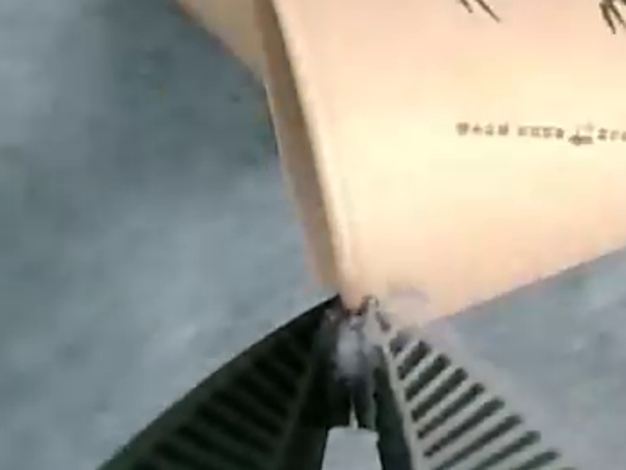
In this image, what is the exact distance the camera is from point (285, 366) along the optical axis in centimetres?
11.6

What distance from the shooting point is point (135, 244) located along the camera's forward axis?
10.68 inches

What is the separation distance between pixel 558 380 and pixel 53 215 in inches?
6.74

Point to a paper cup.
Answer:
(542, 130)

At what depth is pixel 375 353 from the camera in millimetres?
118

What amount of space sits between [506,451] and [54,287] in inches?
8.64

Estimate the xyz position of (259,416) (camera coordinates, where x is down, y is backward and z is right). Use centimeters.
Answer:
(2.3, -10.5, -0.7)

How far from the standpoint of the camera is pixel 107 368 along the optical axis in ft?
0.939

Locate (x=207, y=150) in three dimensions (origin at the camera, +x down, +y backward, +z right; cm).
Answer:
(-2.6, -25.6, -3.3)

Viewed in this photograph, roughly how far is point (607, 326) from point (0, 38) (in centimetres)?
20.9

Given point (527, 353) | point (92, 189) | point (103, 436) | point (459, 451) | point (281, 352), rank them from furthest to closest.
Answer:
point (103, 436) → point (92, 189) → point (527, 353) → point (281, 352) → point (459, 451)

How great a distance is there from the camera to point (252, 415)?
0.345ft

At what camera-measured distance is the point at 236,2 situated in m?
0.187

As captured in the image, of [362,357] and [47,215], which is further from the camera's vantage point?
[47,215]

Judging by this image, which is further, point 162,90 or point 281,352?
point 162,90

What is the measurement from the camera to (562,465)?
0.089 m

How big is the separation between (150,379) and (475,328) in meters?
0.111

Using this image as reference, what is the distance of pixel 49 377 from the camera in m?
0.293
